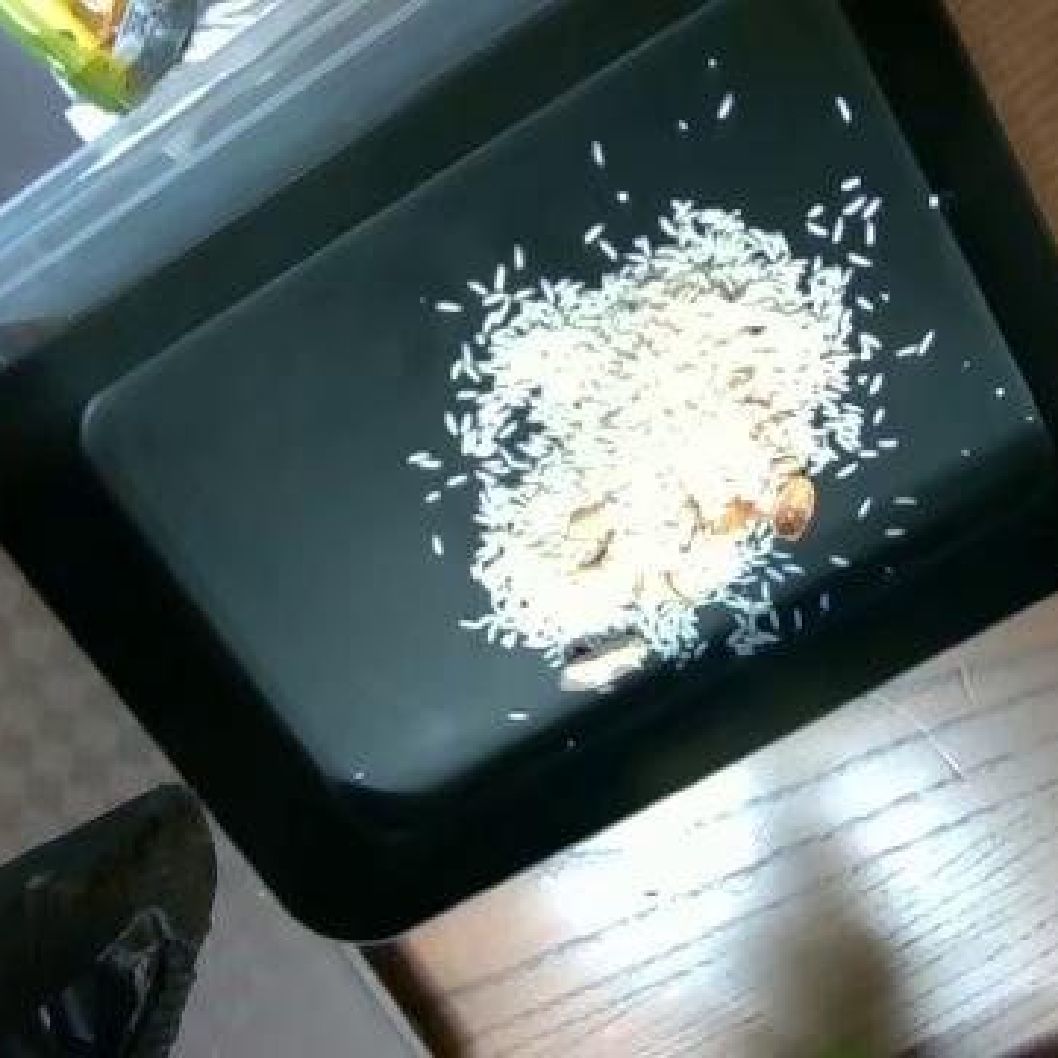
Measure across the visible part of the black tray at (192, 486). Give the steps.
True size ≈ 27.1 cm
Opposite edges: (104, 672), (1022, 182)
Size in the image = sqrt((1022 - 104)^2 + (672 - 182)^2) = 1041 px
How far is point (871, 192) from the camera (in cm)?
26.1
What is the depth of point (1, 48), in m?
0.251
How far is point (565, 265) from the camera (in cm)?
26.6
